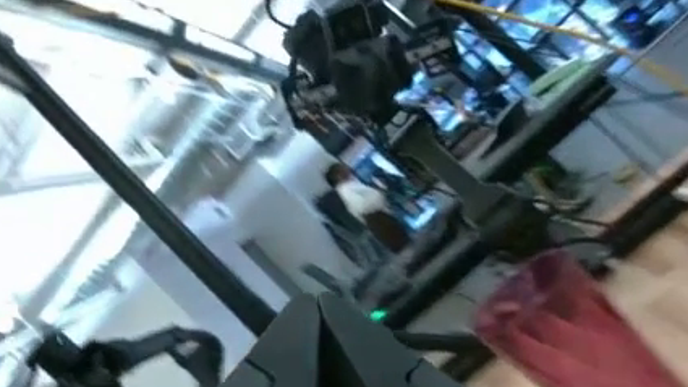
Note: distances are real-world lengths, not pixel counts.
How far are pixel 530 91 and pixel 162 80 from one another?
2.817 m

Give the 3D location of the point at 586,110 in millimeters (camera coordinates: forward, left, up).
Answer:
(1145, -484, 164)

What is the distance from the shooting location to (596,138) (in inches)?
148.31

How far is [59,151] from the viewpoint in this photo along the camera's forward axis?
3.475 metres

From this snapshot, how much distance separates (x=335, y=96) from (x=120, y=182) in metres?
0.425

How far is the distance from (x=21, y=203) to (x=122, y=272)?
1526mm

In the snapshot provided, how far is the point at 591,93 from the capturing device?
3.712 feet

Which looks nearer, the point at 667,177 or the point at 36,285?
the point at 667,177

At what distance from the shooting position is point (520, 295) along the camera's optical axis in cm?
39.1

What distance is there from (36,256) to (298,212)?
7.230 ft

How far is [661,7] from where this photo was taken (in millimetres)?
4558

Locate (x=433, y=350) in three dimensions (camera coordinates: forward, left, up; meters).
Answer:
(0.776, -0.127, -0.229)

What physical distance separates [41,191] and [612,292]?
3.771 meters

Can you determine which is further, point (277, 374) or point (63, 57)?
point (63, 57)

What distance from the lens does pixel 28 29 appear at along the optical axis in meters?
2.494

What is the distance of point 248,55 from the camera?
2988 mm

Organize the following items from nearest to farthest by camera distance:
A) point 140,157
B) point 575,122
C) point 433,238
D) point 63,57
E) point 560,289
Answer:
point 560,289, point 575,122, point 433,238, point 63,57, point 140,157

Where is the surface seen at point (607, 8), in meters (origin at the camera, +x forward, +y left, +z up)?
(4.590, -2.080, 1.464)

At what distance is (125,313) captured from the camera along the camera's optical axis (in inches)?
185.48

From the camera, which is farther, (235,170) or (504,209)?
(235,170)

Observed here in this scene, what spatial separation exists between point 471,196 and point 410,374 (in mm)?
698

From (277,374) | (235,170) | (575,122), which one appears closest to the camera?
(277,374)

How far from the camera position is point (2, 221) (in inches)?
131.32
